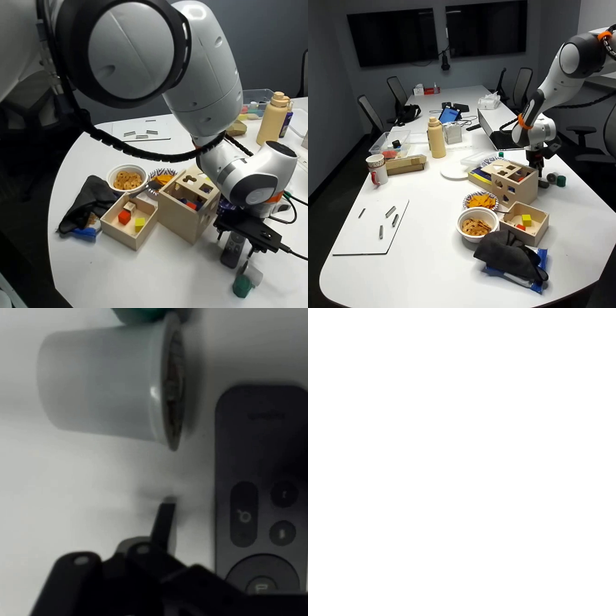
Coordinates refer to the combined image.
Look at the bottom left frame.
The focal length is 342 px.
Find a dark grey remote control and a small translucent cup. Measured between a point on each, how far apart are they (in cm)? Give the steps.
Dark grey remote control: pixel (264, 443), depth ≈ 16.0 cm
Small translucent cup: pixel (101, 385), depth ≈ 12.2 cm
Gap across the image ≈ 6.7 cm
Depth gap = 16.0 − 12.2 = 3.8 cm
Total distance = √(gap across the image² + depth gap²) = √(6.7² + 3.8²) = 7.7 cm
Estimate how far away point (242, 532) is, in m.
0.168
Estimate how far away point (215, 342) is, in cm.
15.5
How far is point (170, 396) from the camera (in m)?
0.129
